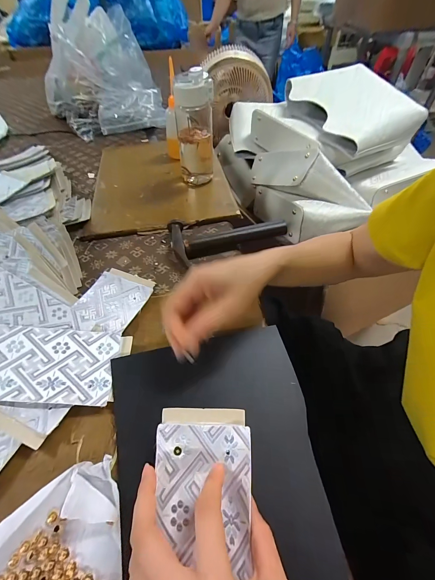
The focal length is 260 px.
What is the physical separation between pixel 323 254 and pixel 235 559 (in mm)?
334

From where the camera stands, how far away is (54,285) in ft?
1.187

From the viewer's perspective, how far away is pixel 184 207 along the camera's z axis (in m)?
0.533

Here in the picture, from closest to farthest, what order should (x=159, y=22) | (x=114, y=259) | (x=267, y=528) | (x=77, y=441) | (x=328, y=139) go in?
(x=267, y=528), (x=77, y=441), (x=114, y=259), (x=328, y=139), (x=159, y=22)

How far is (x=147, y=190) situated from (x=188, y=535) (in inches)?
23.39

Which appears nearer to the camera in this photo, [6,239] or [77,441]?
[77,441]

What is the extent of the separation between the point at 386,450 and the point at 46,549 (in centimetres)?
42.0

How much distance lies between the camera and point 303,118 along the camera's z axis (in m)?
0.755

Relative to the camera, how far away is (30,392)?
10.56 inches

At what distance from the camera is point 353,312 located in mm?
869

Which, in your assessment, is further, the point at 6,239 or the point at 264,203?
the point at 264,203

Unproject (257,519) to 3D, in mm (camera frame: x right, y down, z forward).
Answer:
(31, 181, 197)

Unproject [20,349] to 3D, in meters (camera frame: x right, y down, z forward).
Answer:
(-0.241, 0.072, 0.294)

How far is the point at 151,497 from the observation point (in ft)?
0.615

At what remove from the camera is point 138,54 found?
787 millimetres

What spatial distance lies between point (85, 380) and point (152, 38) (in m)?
2.490

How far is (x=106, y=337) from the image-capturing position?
1.046ft

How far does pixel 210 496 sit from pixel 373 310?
2.837 feet

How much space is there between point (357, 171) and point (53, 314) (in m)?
0.877

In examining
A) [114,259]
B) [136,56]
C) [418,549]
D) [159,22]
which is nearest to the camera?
[418,549]

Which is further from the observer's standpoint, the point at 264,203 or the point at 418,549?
the point at 264,203

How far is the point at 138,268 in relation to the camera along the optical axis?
1.449ft

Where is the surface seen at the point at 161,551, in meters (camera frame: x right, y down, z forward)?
(-0.037, 0.172, 0.159)
